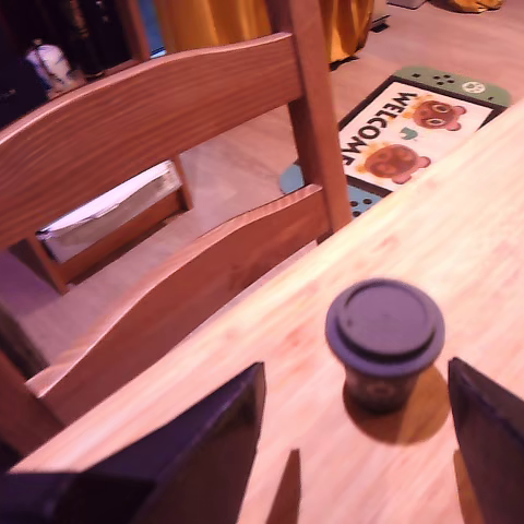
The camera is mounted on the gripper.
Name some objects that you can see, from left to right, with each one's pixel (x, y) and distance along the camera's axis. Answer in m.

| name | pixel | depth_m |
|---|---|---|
| yellow curtain | [186, 24] | 1.496 |
| welcome door mat | [418, 116] | 1.628 |

